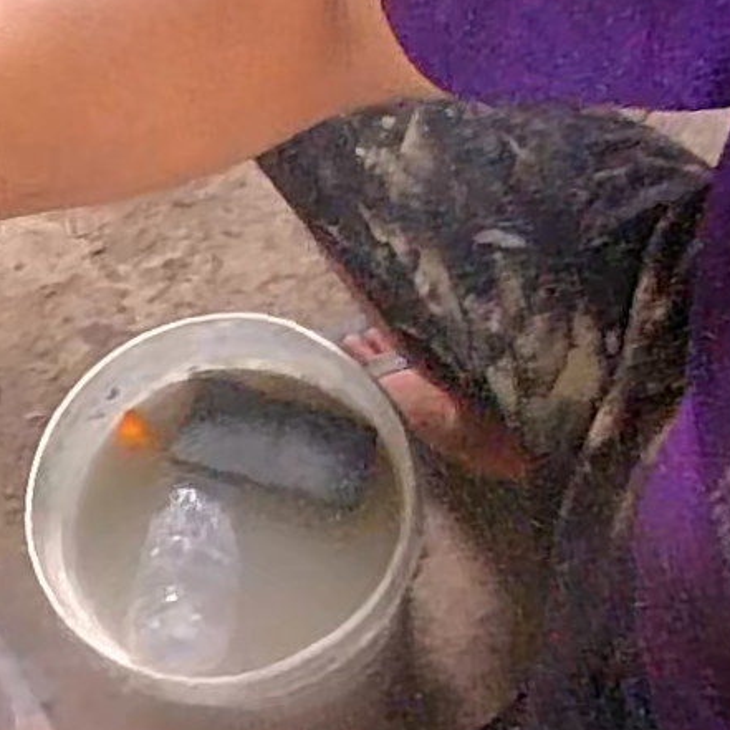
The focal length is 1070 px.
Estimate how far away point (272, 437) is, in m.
0.785
